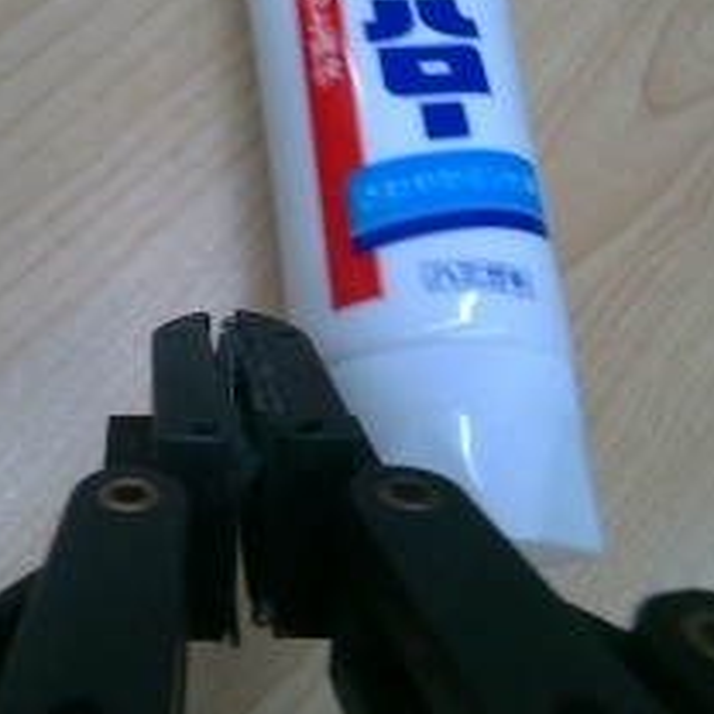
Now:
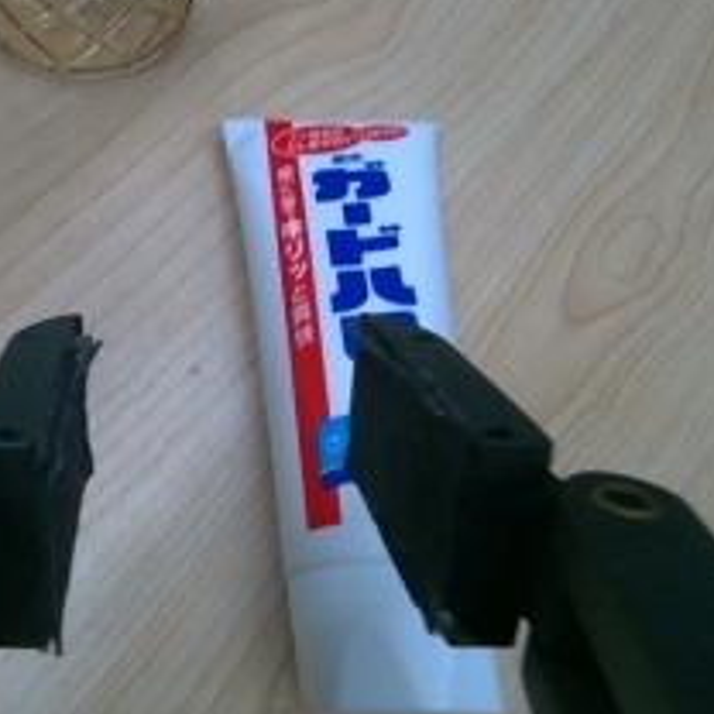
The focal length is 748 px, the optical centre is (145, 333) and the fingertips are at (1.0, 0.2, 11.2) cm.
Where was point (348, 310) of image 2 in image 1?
[383, 39]
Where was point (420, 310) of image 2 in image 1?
[484, 46]
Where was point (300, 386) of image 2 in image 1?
[322, 132]
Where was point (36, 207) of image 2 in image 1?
out of view
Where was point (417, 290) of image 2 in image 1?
[478, 23]
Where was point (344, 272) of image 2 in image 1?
[381, 0]
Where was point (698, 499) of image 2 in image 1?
out of view
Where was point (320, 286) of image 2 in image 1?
[350, 12]
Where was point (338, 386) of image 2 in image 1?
[374, 130]
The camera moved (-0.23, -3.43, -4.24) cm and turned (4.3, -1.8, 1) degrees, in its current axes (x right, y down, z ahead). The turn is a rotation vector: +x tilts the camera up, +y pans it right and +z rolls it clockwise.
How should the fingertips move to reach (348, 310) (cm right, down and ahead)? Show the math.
Same point in image 1: (383, 39)
Lens distortion: small
Corrected for the turn = (383, 39) rotated by (-4.3, 1.8, -1) degrees = (398, 95)
Parallax in y = 95 - 310 = -215 px
Pixels from centre = 95 - 333 = -238 px
Depth = (focal length * move down - pixels from centre * move ahead) / parallax = (748 * (-3.43) - (-238) * (-4.24)) / (-215) = (-2565.64 - 1009.12) / (-215) = -3574.76 / (-215) = 16.6 cm
Right of the camera = (x - centre x) * depth / focal length = (348 - 145) * 16.6 / 748 = 4.5 cm
Down from the camera = (y - centre y) * depth / focal length = (310 - 333) * 16.6 / 748 = -0.5 cm
Offset = (right, down, depth) - fingertips = (4.5, -0.5, 16.6) - (1.0, 0.2, 11.2) = (3.5, -0.7, 5.4) cm
Between the fingers? no
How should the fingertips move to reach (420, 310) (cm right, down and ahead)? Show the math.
Same point in image 1: (484, 46)
Lens distortion: small
Corrected for the turn = (484, 46) rotated by (-4.3, 1.8, -1) degrees = (499, 99)
Parallax in y = 99 - 310 = -211 px
Pixels from centre = 99 - 333 = -234 px
Depth = (focal length * move down - pixels from centre * move ahead) / parallax = (748 * (-3.43) - (-234) * (-4.24)) / (-211) = (-2565.64 - 992.16) / (-211) = -3557.8 / (-211) = 16.9 cm
Right of the camera = (x - centre x) * depth / focal length = (420 - 145) * 16.9 / 748 = 6.2 cm
Down from the camera = (y - centre y) * depth / focal length = (310 - 333) * 16.9 / 748 = -0.5 cm
Offset = (right, down, depth) - fingertips = (6.2, -0.5, 16.9) - (1.0, 0.2, 11.2) = (5.2, -0.7, 5.7) cm
Between the fingers? no
